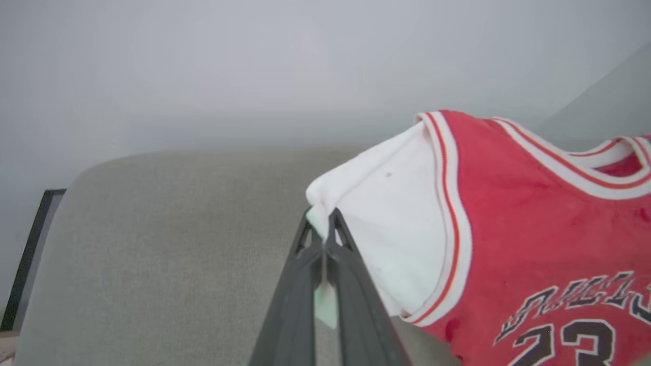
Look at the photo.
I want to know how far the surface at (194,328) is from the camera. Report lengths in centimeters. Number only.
27.7
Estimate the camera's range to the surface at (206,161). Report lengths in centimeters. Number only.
39.2
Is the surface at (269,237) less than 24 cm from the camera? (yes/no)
no
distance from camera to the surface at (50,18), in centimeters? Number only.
29.8
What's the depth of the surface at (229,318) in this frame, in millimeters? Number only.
284
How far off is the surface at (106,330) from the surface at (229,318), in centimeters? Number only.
13.9
